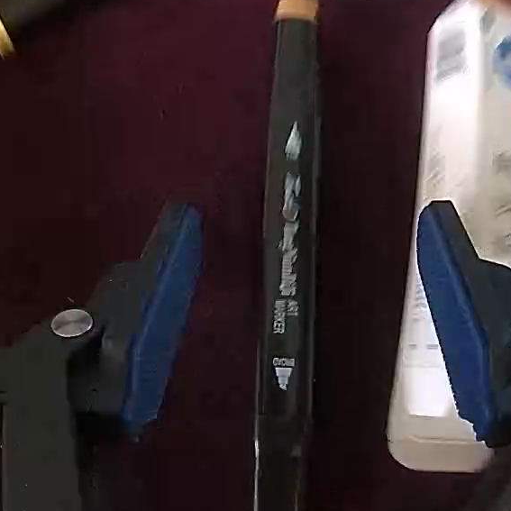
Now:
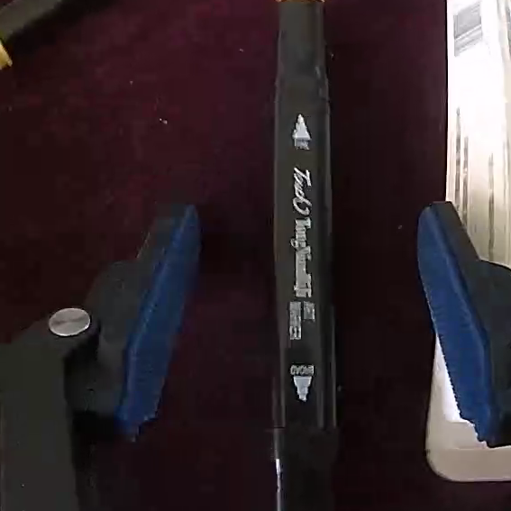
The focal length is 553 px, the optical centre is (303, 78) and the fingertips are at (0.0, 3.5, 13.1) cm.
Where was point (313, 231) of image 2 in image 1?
[299, 235]
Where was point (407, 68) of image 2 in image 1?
[391, 92]
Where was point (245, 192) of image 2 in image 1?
[237, 195]
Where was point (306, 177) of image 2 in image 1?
[297, 184]
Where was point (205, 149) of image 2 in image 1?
[200, 152]
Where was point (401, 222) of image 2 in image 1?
[375, 233]
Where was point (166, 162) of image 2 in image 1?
[163, 163]
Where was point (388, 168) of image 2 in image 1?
[368, 182]
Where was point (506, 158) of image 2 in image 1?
[476, 182]
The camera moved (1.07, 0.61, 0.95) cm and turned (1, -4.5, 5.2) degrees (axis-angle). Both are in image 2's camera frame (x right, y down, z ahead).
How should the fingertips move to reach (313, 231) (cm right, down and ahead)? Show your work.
In image 1: (299, 235)
Lens distortion: small
Without the rotation = (299, 235) rotated by (-1, 4.5, -5.2) degrees = (357, 244)
Parallax in x = 357 - 313 = 44 px
Pixels from centre = 357 - 303 = 54 px
Depth = (focal length * move right - pixels from centre * move ahead) / parallax = (553 * 1.07 - 54 * 0.95) / 44 = (591.71 - 51.3) / 44 = 540.41 / 44 = 12.3 cm
Right of the camera = (x - centre x) * depth / focal length = (313 - 303) * 12.3 / 553 = 0.2 cm
Down from the camera = (y - centre y) * depth / focal length = (231 - 78) * 12.3 / 553 = 3.4 cm
From the fingertips = (right, down, depth) - fingertips = (0.2, 3.4, 12.3) - (0.0, 3.5, 13.1) = (0.2, -0.1, -0.8) cm
Between the fingers? yes
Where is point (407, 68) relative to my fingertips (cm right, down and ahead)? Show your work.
In image 1: (391, 92)
Lens distortion: small
Without the rotation = (391, 92) rotated by (-1, 4.5, -5.2) degrees = (438, 92)
Parallax in x = 438 - 407 = 31 px
Pixels from centre = 438 - 303 = 135 px
Depth = (focal length * move right - pixels from centre * move ahead) / parallax = (553 * 1.07 - 135 * 0.95) / 31 = (591.71 - 128.25) / 31 = 463.46 / 31 = 15.0 cm
Right of the camera = (x - centre x) * depth / focal length = (407 - 303) * 15.0 / 553 = 2.8 cm
Down from the camera = (y - centre y) * depth / focal length = (68 - 78) * 15.0 / 553 = -0.3 cm
From the fingertips = (right, down, depth) - fingertips = (2.8, -0.3, 15.0) - (0.0, 3.5, 13.1) = (2.8, -3.8, 1.9) cm
Between the fingers? no
